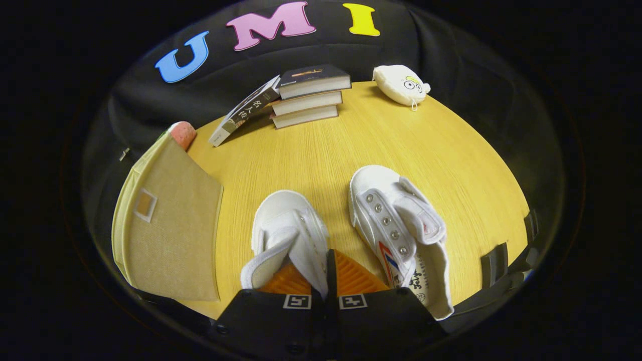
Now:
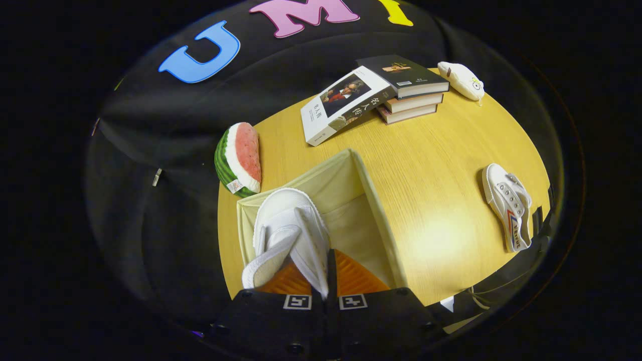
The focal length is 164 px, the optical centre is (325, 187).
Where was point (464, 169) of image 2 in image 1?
[332, 175]
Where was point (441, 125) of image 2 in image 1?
[333, 128]
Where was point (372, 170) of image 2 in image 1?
[236, 169]
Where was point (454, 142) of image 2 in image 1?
[338, 144]
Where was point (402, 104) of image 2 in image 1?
[285, 106]
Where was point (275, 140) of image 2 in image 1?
[202, 139]
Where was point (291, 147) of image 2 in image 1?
[205, 146]
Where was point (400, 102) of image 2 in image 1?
[283, 103]
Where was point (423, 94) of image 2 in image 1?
[311, 94]
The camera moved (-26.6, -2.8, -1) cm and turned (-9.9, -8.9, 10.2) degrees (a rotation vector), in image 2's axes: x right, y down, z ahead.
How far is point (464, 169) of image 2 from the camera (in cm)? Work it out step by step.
In image 1: (332, 175)
Lens distortion: too large to triangulate
Depth by eye ~ 27.1 cm
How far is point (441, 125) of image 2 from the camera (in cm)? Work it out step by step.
In image 1: (333, 128)
Lens distortion: too large to triangulate
Depth by eye ~ 32.4 cm
